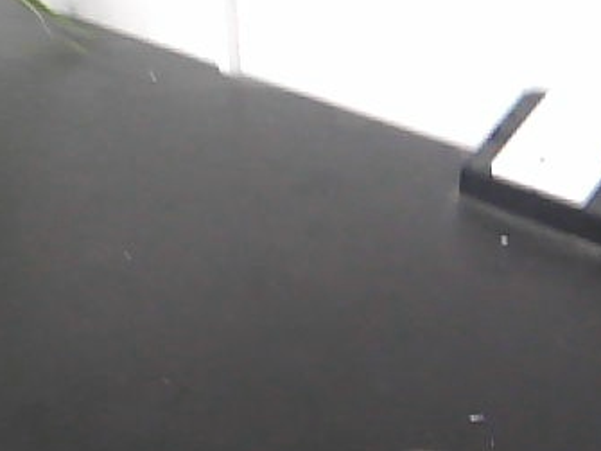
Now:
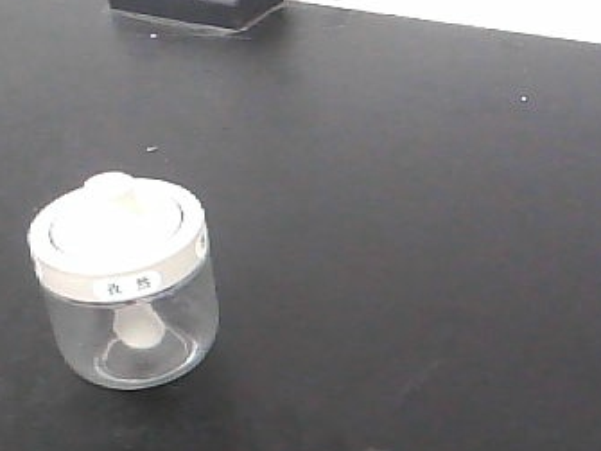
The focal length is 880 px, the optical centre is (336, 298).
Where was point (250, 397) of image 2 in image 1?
out of view
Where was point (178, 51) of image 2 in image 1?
[532, 268]
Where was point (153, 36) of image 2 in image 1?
[503, 240]
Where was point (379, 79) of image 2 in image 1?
out of view
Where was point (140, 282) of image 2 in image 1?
out of view
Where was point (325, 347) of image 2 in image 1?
out of view
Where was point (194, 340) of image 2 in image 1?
out of view
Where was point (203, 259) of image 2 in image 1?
out of view
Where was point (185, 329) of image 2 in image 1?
out of view
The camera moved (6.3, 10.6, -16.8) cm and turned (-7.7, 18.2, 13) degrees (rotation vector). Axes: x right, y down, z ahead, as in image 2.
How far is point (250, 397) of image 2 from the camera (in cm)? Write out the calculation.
In image 1: out of view, so can't triangulate
Depth ≈ 43.7 cm
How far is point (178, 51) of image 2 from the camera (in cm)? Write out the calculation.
In image 1: (532, 268)
Lens distortion: small
With the camera's turn undone = (532, 268) rotated by (7.7, -18.2, -13) degrees = (227, 138)
Parallax in y = 138 - 51 = 87 px
Pixels from centre = 138 - 298 = -160 px
Depth = (focal length * move down - pixels from centre * move ahead) / parallax = (880 * 10.6 - (-160) * (-16.8)) / 87 = (9328 - 2688) / 87 = 6640 / 87 = 76.3 cm
